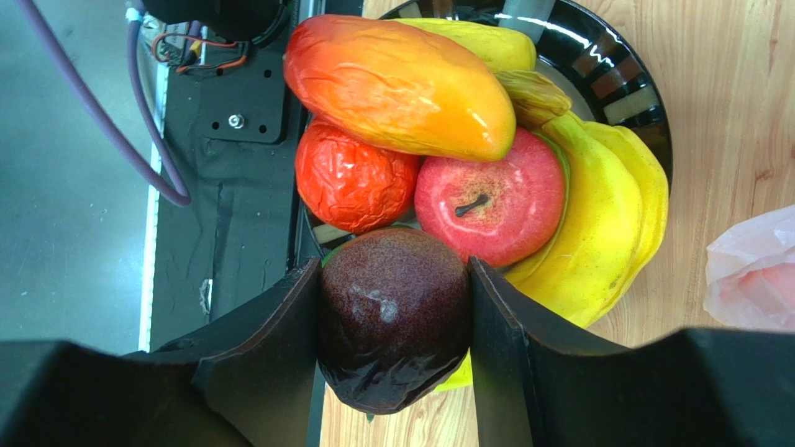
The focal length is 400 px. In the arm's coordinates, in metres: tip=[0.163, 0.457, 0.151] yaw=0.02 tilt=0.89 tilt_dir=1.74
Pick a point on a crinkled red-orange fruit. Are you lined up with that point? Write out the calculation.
Crinkled red-orange fruit: pixel (354, 182)
Where the gripper would land if lowered vertically: (390, 268)
Error right in the picture ~ -0.030 m
Error up in the picture ~ 0.038 m
Picture right, in the arm's axes = (cos(yaw), sin(yaw)) = (cos(0.02), sin(0.02)) = (1.000, 0.020)
Picture up, in the arm's axes = (-sin(yaw), cos(yaw)) = (-0.020, 1.000)
Move = error right * picture right + error up * picture up = -0.030 * (1.000, 0.020) + 0.038 * (-0.020, 1.000) = (-0.031, 0.037) m
Target = tip + move = (0.163, 0.457) + (-0.031, 0.037) = (0.132, 0.494) m
Distance to move = sqrt((-0.031)**2 + 0.037**2) = 0.048 m
Lined up (within 0.02 m)? 0.048 >= 0.02, so no
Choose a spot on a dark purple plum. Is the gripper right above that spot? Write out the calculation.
Dark purple plum: pixel (392, 316)
Where the gripper would land if lowered vertically: (390, 268)
Error right in the picture ~ 0.008 m
Error up in the picture ~ -0.009 m
Picture right, in the arm's axes = (cos(yaw), sin(yaw)) = (cos(0.02), sin(0.02)) = (1.000, 0.020)
Picture up, in the arm's axes = (-sin(yaw), cos(yaw)) = (-0.020, 1.000)
Move = error right * picture right + error up * picture up = 0.008 * (1.000, 0.020) + (-0.009) * (-0.020, 1.000) = (0.008, -0.009) m
Target = tip + move = (0.163, 0.457) + (0.008, -0.009) = (0.171, 0.448) m
Distance to move = sqrt(0.008**2 + (-0.009)**2) = 0.012 m
Lined up (within 0.02 m)? 0.012 < 0.02, so yes
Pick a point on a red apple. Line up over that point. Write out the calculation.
Red apple: pixel (490, 200)
Where the gripper would land if lowered vertically: (390, 268)
Error right in the picture ~ 0.040 m
Error up in the picture ~ 0.026 m
Picture right, in the arm's axes = (cos(yaw), sin(yaw)) = (cos(0.02), sin(0.02)) = (1.000, 0.020)
Picture up, in the arm's axes = (-sin(yaw), cos(yaw)) = (-0.020, 1.000)
Move = error right * picture right + error up * picture up = 0.040 * (1.000, 0.020) + 0.026 * (-0.020, 1.000) = (0.039, 0.027) m
Target = tip + move = (0.163, 0.457) + (0.039, 0.027) = (0.202, 0.484) m
Distance to move = sqrt(0.039**2 + 0.027**2) = 0.047 m
Lined up before the move (within 0.02 m)? 0.047 >= 0.02, so no
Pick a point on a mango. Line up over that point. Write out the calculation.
Mango: pixel (397, 84)
Where the gripper would land if lowered vertically: (390, 268)
Error right in the picture ~ 0.000 m
Error up in the picture ~ 0.074 m
Picture right, in the arm's axes = (cos(yaw), sin(yaw)) = (cos(0.02), sin(0.02)) = (1.000, 0.020)
Picture up, in the arm's axes = (-sin(yaw), cos(yaw)) = (-0.020, 1.000)
Move = error right * picture right + error up * picture up = 0.000 * (1.000, 0.020) + 0.074 * (-0.020, 1.000) = (-0.001, 0.074) m
Target = tip + move = (0.163, 0.457) + (-0.001, 0.074) = (0.162, 0.531) m
Distance to move = sqrt((-0.001)**2 + 0.074**2) = 0.074 m
Lined up before the move (within 0.02 m)? 0.074 >= 0.02, so no
